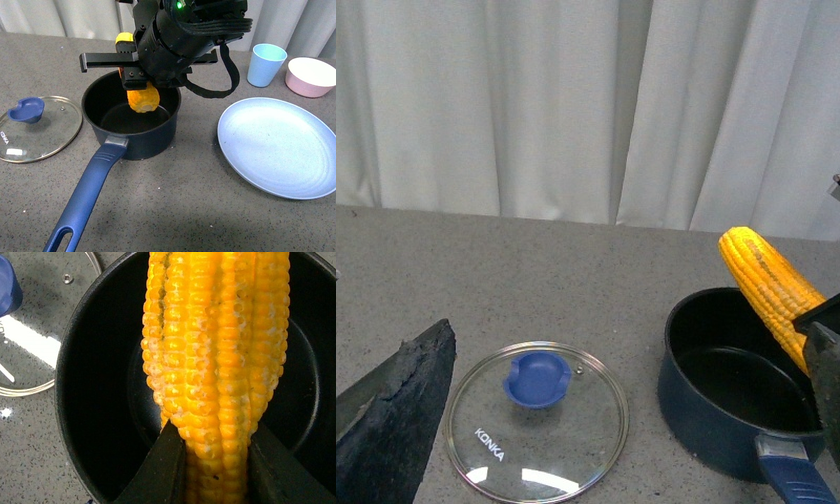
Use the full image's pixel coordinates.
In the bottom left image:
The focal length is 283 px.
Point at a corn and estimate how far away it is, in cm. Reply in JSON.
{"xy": [215, 316], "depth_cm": 7.9}
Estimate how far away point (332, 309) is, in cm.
15.0
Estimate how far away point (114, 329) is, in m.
0.20
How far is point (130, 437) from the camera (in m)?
0.21
